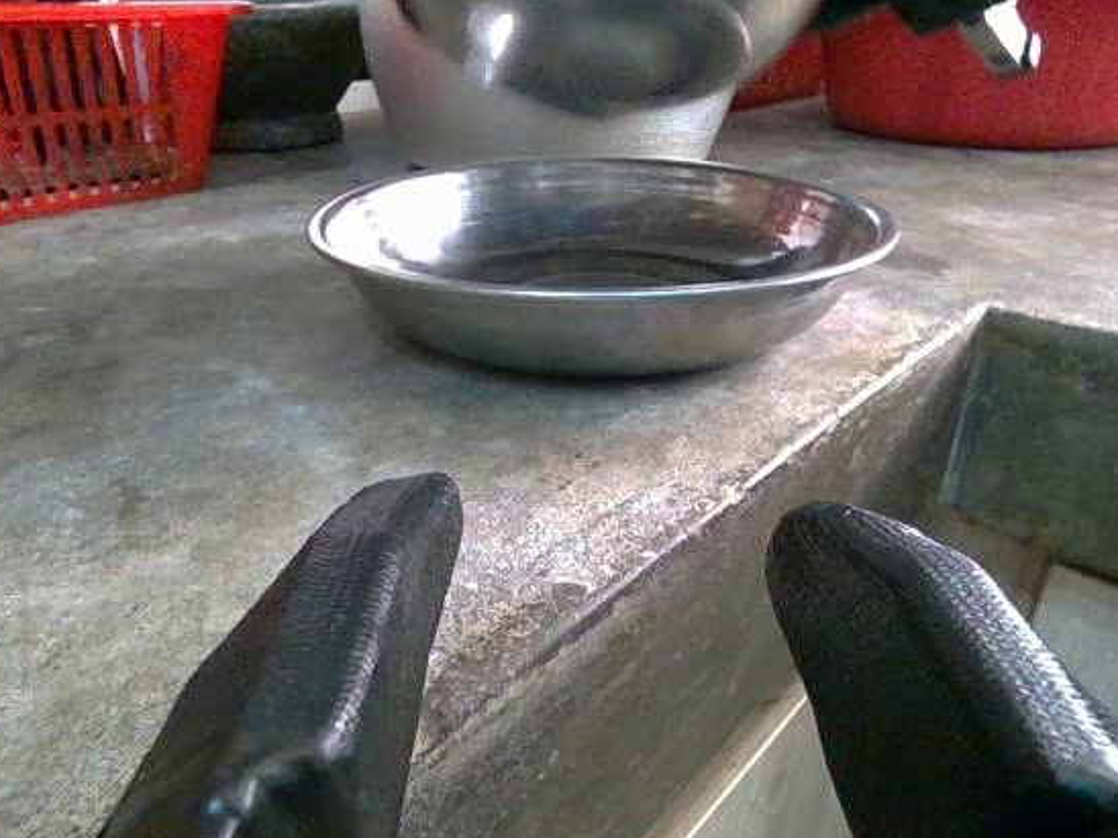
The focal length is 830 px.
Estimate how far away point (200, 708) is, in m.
0.062
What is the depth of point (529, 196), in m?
0.300
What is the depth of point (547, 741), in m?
0.135
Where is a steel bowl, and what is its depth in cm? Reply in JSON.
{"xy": [566, 264], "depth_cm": 29.1}
